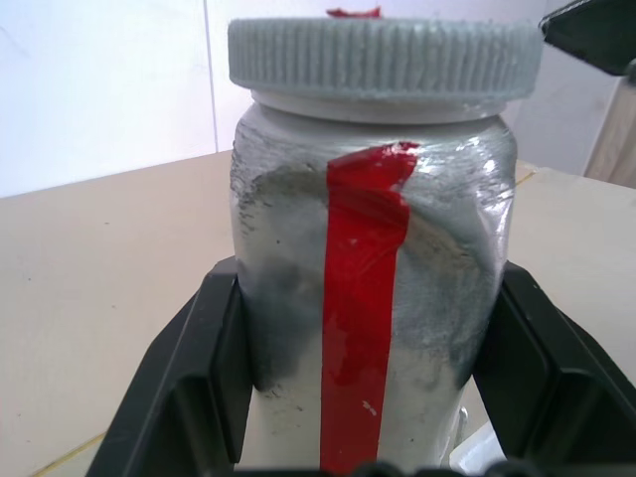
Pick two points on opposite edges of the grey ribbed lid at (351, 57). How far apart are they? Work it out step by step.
True size ≈ 4.7 cm
Opposite edges: (228, 56), (538, 60)
Size in the image = sqrt((538 - 228)^2 + (60 - 56)^2) = 310 px
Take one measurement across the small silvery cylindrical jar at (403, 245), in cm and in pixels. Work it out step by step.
True size ≈ 4.6 cm
Opposite edges: (235, 245), (506, 245)
Size in the image = 506 - 235 = 271 px
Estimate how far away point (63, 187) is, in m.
0.450
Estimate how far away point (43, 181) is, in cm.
46.5
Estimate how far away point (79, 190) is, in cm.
44.6
